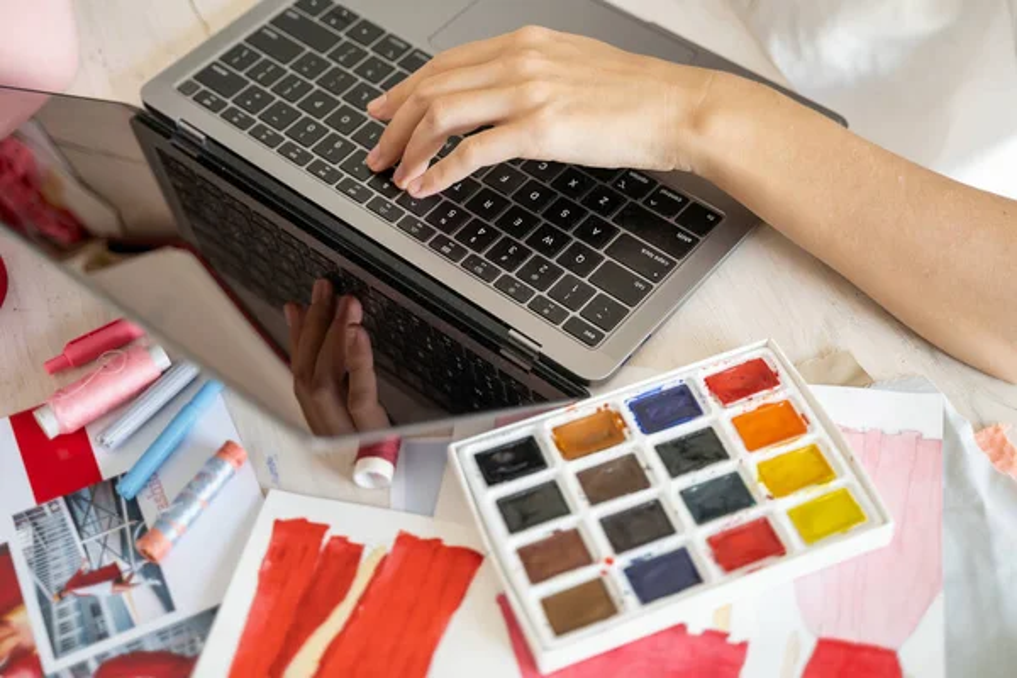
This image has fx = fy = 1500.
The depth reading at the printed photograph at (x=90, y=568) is 72cm.
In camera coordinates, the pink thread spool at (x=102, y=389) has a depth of 76cm.
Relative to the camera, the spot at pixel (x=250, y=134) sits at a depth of 85cm.
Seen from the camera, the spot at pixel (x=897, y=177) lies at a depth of 79cm.
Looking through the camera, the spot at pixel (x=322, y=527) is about 73cm away.
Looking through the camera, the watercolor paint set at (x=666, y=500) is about 70cm away.
